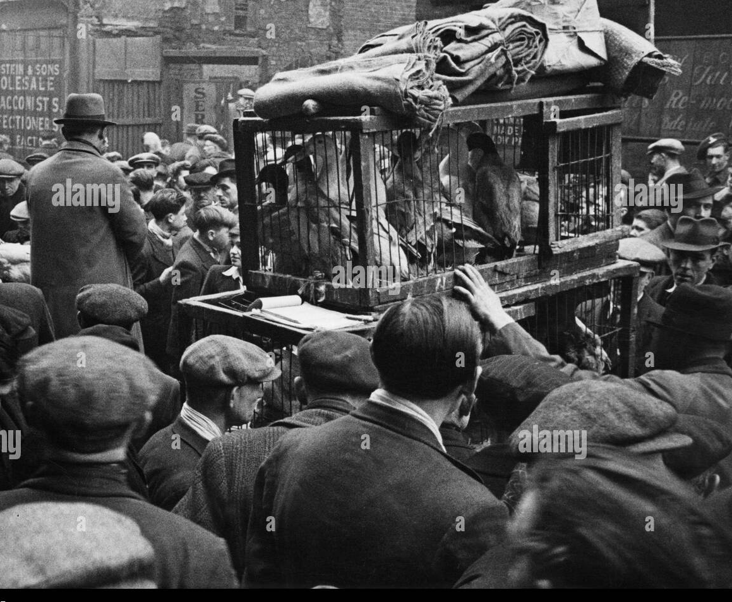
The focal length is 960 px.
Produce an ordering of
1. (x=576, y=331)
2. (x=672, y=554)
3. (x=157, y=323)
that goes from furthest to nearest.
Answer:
(x=157, y=323), (x=576, y=331), (x=672, y=554)

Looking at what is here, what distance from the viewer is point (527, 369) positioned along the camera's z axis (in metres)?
2.90

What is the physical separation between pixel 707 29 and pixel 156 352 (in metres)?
6.72

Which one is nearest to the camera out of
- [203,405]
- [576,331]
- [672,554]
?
[672,554]

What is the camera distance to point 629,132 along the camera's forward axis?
10.5 metres

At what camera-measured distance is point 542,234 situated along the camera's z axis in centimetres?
477

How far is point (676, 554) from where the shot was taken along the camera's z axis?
1.72 m

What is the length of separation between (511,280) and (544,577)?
2877 millimetres

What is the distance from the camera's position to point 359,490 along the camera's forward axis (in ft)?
7.73

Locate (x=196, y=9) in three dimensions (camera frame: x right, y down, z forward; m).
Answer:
(-2.40, -4.12, 13.53)

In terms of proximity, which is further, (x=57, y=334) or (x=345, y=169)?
(x=57, y=334)

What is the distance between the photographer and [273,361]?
140 inches

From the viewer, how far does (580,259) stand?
16.3 ft

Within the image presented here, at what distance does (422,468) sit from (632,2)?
4151 millimetres

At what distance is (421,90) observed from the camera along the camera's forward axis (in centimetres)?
394

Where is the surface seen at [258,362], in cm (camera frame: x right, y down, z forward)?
(-38, 22, 337)

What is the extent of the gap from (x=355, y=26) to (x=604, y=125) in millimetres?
3122

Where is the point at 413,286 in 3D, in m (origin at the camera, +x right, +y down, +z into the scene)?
(0.21, -0.06, 4.18)

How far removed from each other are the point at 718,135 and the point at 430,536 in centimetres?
671

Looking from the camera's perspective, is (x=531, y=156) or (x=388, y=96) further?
(x=531, y=156)

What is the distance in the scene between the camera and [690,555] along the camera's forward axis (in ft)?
5.74

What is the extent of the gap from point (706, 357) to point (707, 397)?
0.25m
